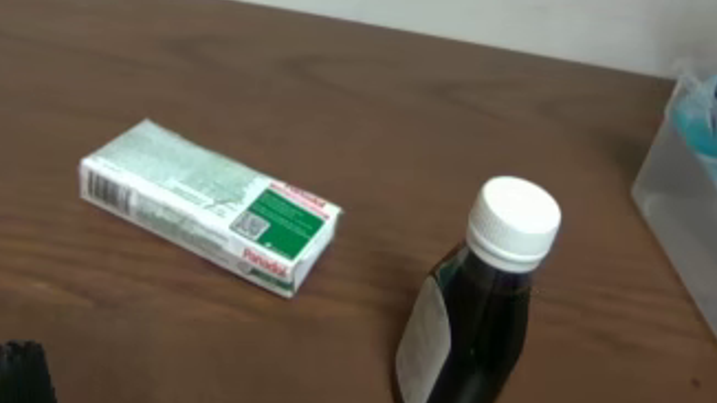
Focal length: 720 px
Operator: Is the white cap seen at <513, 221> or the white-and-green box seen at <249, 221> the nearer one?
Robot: white cap
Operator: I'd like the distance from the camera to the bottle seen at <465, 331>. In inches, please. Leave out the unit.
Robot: 10.3
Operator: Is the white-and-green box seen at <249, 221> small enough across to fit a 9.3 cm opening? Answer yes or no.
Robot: Yes
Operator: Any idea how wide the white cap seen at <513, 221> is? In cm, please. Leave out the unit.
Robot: 2.9
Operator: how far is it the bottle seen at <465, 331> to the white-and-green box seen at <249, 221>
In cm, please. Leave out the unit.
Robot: 12.1
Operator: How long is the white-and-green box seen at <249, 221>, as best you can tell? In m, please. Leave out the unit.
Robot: 0.121
